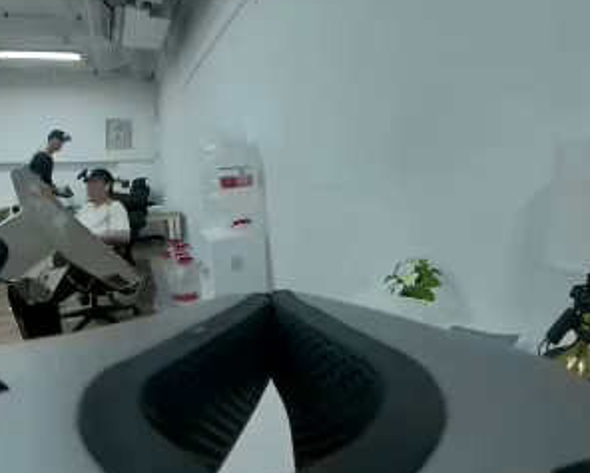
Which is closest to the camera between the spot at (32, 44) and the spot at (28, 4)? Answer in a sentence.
It's the spot at (28, 4).
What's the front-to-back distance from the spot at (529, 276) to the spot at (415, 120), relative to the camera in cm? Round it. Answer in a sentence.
The gap is 15 cm.
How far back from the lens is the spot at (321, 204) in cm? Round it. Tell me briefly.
Roughly 115 cm.
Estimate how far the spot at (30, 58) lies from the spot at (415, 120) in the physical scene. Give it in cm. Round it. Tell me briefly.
~574 cm
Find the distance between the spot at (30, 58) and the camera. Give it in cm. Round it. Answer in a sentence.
The depth is 325 cm.
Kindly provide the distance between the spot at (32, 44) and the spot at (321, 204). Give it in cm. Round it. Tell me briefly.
Somewhere around 507 cm.
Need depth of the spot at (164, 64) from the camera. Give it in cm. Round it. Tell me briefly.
Around 358 cm.
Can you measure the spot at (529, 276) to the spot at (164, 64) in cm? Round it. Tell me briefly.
Just about 457 cm.
